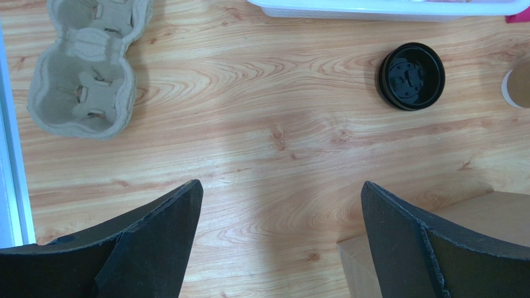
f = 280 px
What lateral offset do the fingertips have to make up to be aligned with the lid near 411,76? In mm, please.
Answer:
177 mm right
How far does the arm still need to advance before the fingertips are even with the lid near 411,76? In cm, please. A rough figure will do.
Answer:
25 cm
